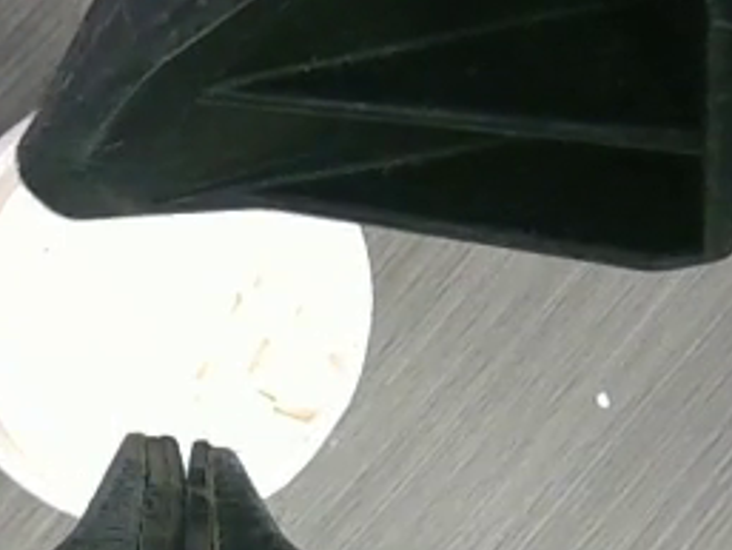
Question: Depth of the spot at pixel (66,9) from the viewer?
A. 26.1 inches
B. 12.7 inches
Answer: B

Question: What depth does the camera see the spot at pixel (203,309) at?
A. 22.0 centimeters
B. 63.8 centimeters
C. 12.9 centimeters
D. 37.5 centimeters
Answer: A

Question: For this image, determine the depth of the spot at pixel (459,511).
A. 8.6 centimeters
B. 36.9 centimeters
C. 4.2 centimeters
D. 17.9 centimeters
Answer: B

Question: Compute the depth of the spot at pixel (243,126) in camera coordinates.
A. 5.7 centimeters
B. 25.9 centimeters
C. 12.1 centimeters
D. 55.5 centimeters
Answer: C

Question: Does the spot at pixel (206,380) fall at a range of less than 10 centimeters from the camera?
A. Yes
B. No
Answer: B

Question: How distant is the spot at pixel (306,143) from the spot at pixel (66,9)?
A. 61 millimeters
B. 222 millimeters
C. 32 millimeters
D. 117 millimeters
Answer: B

